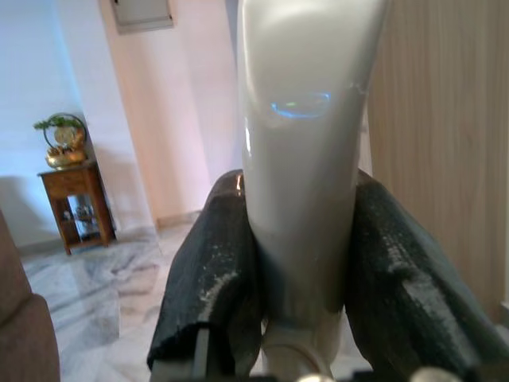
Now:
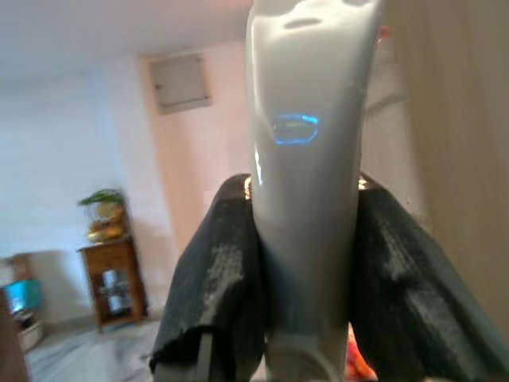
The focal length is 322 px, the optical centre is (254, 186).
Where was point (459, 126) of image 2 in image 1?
[405, 40]
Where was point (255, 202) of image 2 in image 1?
moved
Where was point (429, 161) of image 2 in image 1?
[377, 72]
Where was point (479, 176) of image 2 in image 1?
[416, 87]
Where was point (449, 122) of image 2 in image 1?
[397, 36]
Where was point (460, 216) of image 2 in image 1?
[397, 122]
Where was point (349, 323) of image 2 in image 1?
on the gripper
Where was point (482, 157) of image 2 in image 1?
[420, 70]
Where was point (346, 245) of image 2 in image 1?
on the gripper
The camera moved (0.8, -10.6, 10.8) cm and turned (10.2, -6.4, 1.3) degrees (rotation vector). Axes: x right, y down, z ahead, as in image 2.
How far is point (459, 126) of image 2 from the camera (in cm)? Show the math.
Match in image 1: (405, 40)
Lens distortion: small
Corrected for the turn = (405, 40) rotated by (-10.2, 6.4, -1.3) degrees = (437, 95)
Parallax in y = 95 − 126 = -31 px
Pixels from centre = 95 − 186 = -91 px
Depth = (focal length × move down − pixels from centre × move ahead) ÷ parallax = (322 × (-10.6) − (-91) × 10.8) ÷ (-31) = (-3413.2 − (-982.8)) ÷ (-31) = -2430.4 ÷ (-31) = 78.4 cm
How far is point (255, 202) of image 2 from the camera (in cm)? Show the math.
Match in image 1: it moved, so can't triangulate
Estimated depth ≈ 6.4 cm
